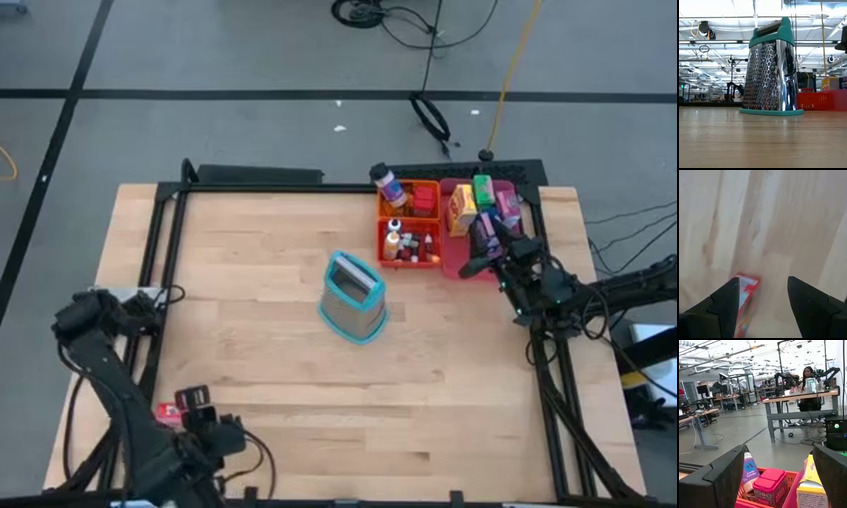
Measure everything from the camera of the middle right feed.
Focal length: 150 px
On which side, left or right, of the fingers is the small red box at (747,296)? Left
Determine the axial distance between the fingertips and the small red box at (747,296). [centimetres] 8.0 cm
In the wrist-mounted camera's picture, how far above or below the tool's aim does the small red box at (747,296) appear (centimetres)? Down 6.8 cm
